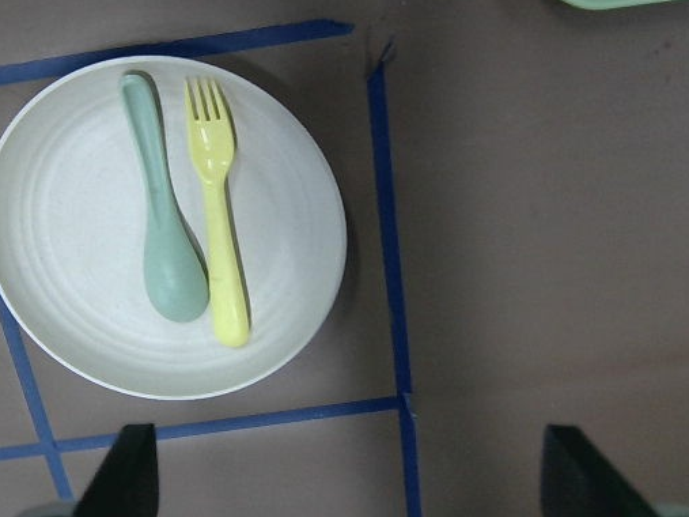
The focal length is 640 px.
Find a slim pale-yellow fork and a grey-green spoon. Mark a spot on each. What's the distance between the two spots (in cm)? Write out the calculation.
Slim pale-yellow fork: pixel (212, 134), depth: about 35.0 cm
Grey-green spoon: pixel (175, 279), depth: about 37.4 cm
Offset across the image: about 8.5 cm
Depth offset = 37.4 - 35.0 = 2.4 cm
Distance = sqrt(offset across the image^2 + depth offset^2) = sqrt(8.5^2 + 2.4^2) = 8.8 cm
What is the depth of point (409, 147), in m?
0.364
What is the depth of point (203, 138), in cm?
35.0
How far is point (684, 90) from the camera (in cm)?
35.5
